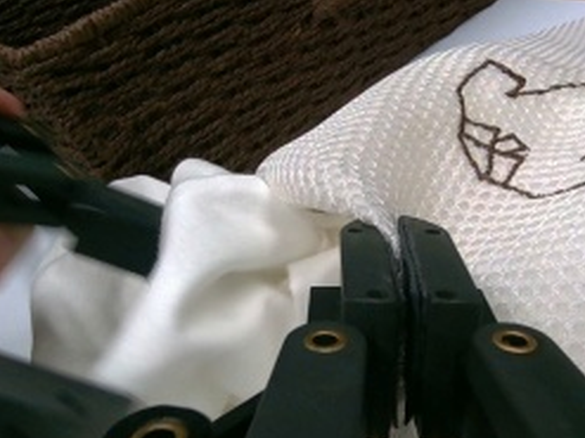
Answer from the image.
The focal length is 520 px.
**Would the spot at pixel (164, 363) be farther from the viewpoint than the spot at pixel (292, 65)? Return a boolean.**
False

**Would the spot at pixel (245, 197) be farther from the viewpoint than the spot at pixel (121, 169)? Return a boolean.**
False

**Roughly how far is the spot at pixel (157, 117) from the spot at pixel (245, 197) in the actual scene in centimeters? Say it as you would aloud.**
Thirteen centimetres

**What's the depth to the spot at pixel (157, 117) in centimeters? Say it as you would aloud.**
Twenty-seven centimetres

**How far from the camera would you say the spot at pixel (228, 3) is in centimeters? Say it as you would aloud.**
Twenty-seven centimetres

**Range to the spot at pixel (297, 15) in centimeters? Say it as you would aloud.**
Twenty-nine centimetres

